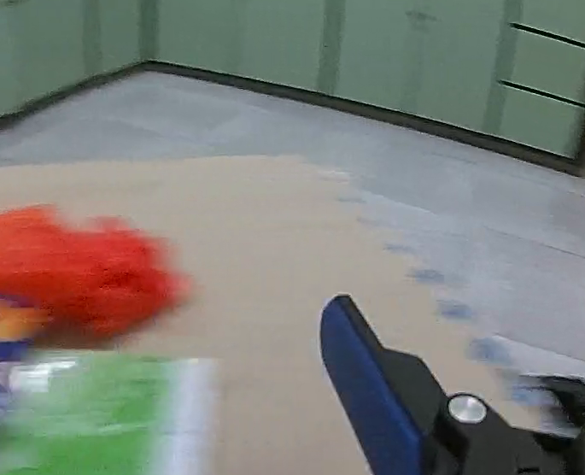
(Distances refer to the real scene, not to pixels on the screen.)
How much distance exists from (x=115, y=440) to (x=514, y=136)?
2148 millimetres

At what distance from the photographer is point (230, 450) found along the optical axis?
22.5 cm

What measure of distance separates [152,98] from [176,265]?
1.963 m

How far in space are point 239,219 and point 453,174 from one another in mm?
1575

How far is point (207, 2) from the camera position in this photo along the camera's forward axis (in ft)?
7.299

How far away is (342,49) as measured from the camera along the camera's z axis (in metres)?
2.124

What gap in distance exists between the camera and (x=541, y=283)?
1316 millimetres

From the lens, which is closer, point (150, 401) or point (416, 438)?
point (416, 438)

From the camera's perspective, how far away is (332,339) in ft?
0.381

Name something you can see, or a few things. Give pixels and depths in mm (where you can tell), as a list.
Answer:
- green wrapper (90, 455): 185 mm
- red net (30, 267)

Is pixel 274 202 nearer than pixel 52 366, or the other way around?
pixel 52 366

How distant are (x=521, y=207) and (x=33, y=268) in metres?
1.707

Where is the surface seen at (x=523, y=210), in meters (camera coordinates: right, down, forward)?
(0.797, -0.068, 1.664)

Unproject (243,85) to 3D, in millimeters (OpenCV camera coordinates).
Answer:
(-215, -709, 2373)

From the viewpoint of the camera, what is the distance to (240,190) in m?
0.432

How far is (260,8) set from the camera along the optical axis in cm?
215.9

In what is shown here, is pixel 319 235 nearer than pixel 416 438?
No

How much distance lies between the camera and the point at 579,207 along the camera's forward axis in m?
1.743
